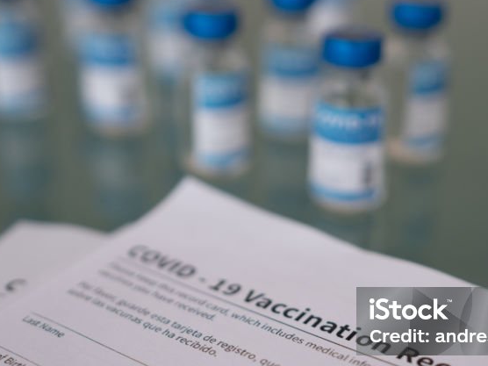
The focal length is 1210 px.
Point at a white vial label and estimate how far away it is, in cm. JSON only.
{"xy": [347, 156], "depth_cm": 25.4}
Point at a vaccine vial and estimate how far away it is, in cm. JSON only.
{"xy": [348, 124], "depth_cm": 25.1}
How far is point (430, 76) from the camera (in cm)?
27.5
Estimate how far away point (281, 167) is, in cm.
28.7
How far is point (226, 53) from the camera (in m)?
0.280
